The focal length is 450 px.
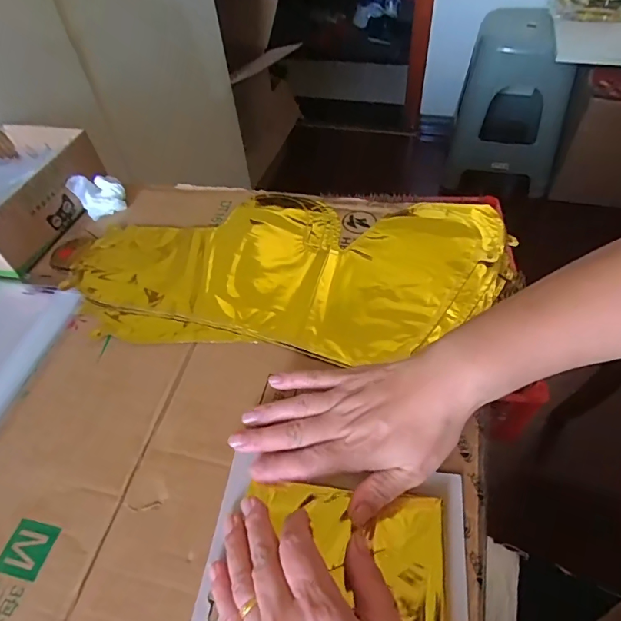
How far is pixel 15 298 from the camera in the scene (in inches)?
18.16

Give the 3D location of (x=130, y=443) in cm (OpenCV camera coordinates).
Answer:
(-13.9, 10.3, 34.7)

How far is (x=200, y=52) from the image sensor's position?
4.241 feet

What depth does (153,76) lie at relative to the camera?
4.554 feet

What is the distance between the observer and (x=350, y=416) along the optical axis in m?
0.318

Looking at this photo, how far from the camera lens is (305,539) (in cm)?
26.0

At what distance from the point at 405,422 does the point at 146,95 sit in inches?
58.81

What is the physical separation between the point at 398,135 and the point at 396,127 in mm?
40

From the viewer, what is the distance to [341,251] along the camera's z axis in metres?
0.467

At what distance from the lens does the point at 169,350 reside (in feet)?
1.320

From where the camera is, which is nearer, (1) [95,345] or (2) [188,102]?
(1) [95,345]

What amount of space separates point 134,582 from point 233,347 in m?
0.185

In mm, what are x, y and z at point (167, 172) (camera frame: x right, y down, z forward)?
(-527, -507, 1650)

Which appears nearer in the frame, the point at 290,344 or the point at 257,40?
the point at 290,344

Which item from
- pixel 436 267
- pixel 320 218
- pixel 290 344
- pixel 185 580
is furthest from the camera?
pixel 320 218

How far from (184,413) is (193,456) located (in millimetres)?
37

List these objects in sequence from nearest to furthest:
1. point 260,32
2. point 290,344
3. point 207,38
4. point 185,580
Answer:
point 185,580
point 290,344
point 207,38
point 260,32

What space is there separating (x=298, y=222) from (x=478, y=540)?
0.354 meters

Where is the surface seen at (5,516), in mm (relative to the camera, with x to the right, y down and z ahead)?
(-219, 148, 323)

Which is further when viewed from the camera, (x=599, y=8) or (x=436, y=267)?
(x=599, y=8)

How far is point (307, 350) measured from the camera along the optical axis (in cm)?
39.0

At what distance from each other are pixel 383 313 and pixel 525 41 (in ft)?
5.271

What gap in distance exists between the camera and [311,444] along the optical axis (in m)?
0.319
